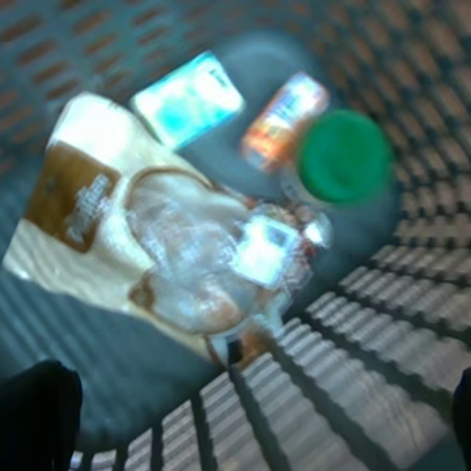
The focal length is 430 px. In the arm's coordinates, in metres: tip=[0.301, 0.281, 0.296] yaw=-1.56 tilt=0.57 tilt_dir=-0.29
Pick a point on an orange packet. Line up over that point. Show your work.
Orange packet: at (283, 121)
Spot straight below the gripper: (202, 304)
Gap right in the picture ≈ 0.057 m
Gap up in the picture ≈ 0.143 m
Picture right, in the arm's axes = (cos(yaw), sin(yaw)) = (cos(-1.56), sin(-1.56)) = (0.011, -1.000)
Picture up, in the arm's axes = (-sin(yaw), cos(yaw)) = (1.000, 0.011)
Move = gap right × picture right + gap up × picture up = 0.057 × (0.011, -1.000) + 0.143 × (1.000, 0.011) = (0.144, -0.055) m
Target = tip + move = (0.301, 0.281) + (0.144, -0.055) = (0.445, 0.226) m
Length of the move = √(0.144² + (-0.055)²) = 0.154 m
Lined up before moving (within 0.02 m)? 0.154 ≥ 0.02, so no
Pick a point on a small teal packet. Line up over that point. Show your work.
Small teal packet: at (186, 97)
Spot straight below the gripper: (202, 304)
Gap right in the picture ≈ -0.018 m
Gap up in the picture ≈ 0.165 m
Picture right, in the arm's axes = (cos(yaw), sin(yaw)) = (cos(-1.56), sin(-1.56)) = (0.011, -1.000)
Picture up, in the arm's axes = (-sin(yaw), cos(yaw)) = (1.000, 0.011)
Move = gap right × picture right + gap up × picture up = -0.018 × (0.011, -1.000) + 0.165 × (1.000, 0.011) = (0.165, 0.020) m
Target = tip + move = (0.301, 0.281) + (0.165, 0.020) = (0.466, 0.301) m
Length of the move = √(0.165² + 0.020²) = 0.166 m
Lined up before moving (within 0.02 m)? 0.166 ≥ 0.02, so no
